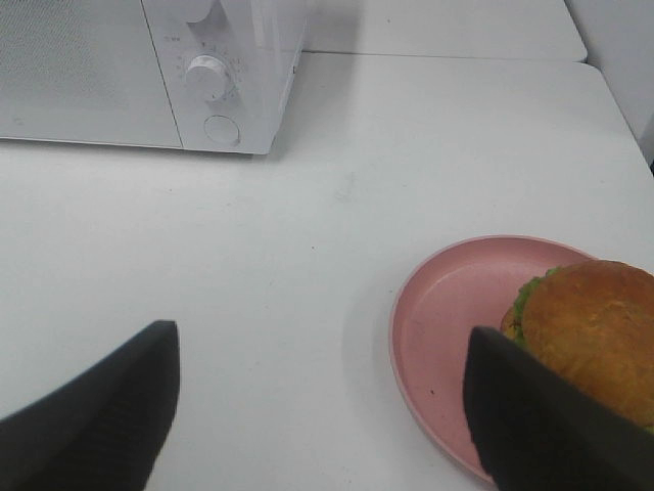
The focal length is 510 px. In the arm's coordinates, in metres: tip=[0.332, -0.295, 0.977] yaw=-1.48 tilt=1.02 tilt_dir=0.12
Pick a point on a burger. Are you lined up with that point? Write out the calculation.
Burger: pixel (588, 332)
Going straight down, the gripper lands: below the image
Offset right in the image ≈ 0.147 m
Offset up in the image ≈ 0.082 m
Image right, in the arm's axes = (cos(yaw), sin(yaw)) = (cos(-1.48), sin(-1.48)) = (0.091, -0.996)
Image up, in the arm's axes = (-sin(yaw), cos(yaw)) = (0.996, 0.091)
Move = offset right · image right + offset up · image up = 0.147 · (0.091, -0.996) + 0.082 · (0.996, 0.091) = (0.095, -0.139) m
Goal = tip + move = (0.332, -0.295) + (0.095, -0.139) = (0.427, -0.434) m
Distance to move = √(0.095² + (-0.139)²) = 0.168 m
Lined up (within 0.02 m)? 0.168 ≥ 0.02, so no
